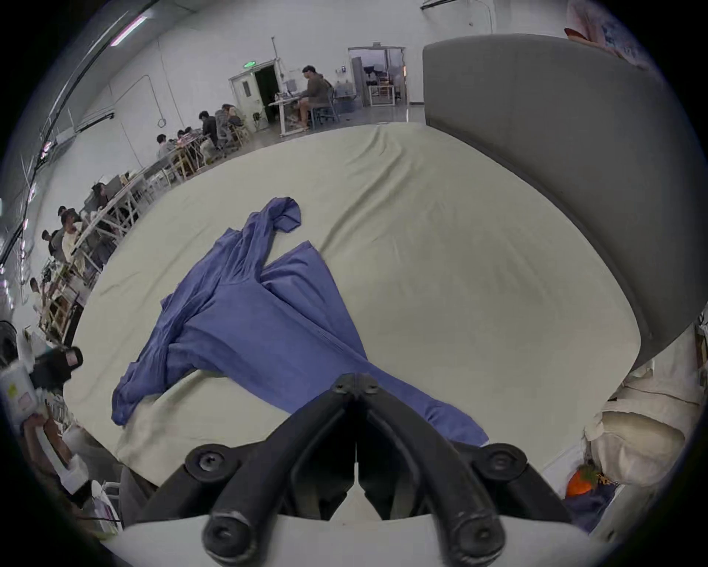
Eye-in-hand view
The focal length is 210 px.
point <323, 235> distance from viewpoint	38.0 centimetres
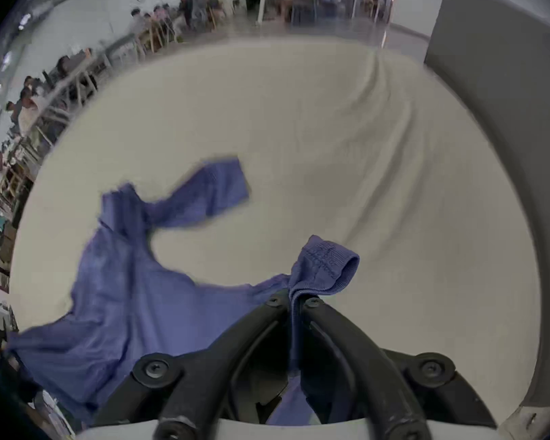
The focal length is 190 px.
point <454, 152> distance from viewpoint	29.6 centimetres
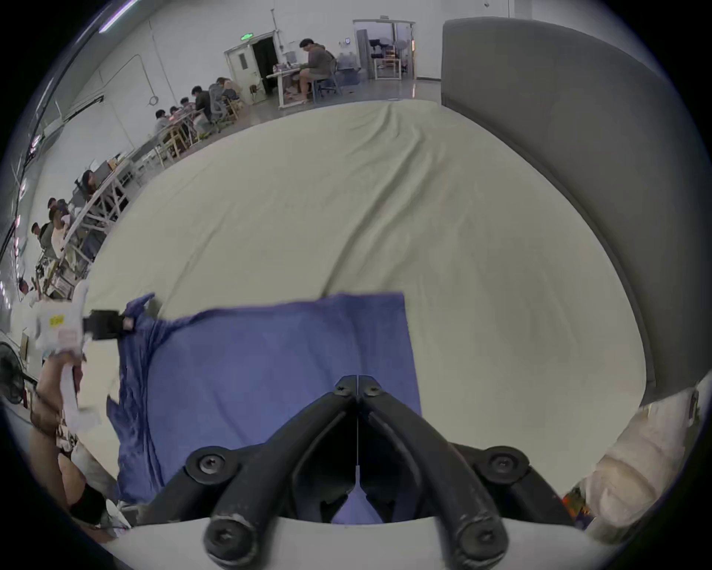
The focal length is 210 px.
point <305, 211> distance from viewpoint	36.1 centimetres
